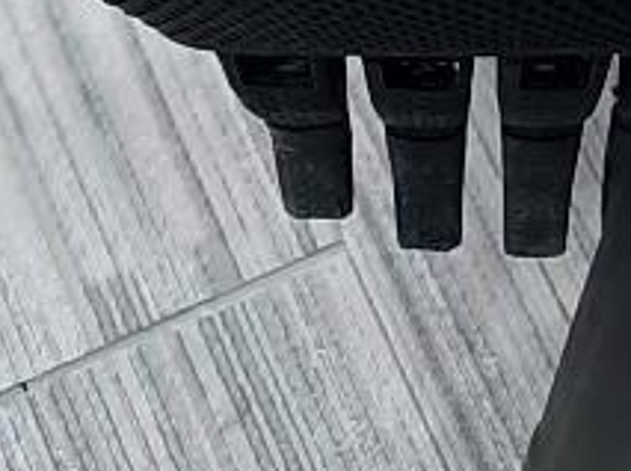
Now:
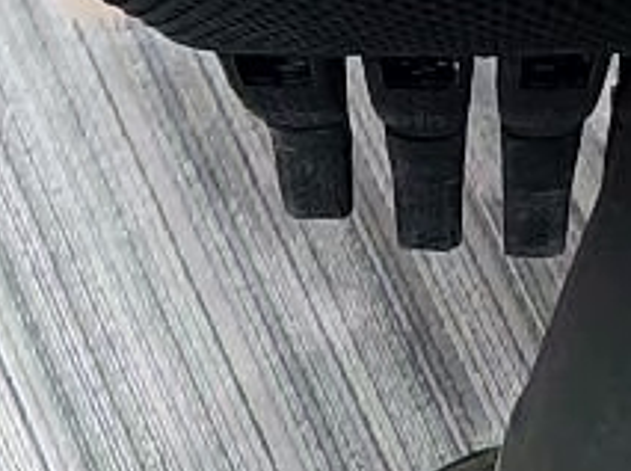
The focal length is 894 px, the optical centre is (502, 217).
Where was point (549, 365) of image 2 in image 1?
on the gripper
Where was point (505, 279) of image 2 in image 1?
out of view
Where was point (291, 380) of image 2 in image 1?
hidden
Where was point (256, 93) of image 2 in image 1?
on the gripper
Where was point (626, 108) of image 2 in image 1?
on the gripper
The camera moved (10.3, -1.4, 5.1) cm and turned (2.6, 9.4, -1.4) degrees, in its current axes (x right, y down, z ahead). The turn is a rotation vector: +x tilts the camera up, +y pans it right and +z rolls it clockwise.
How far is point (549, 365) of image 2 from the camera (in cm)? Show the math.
Same point in image 1: it moves with the camera, so can't triangulate
Depth by eye ≈ 8.6 cm
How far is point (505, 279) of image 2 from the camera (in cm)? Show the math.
Same point in image 1: out of view, so can't triangulate
Depth by eye ≈ 56.7 cm
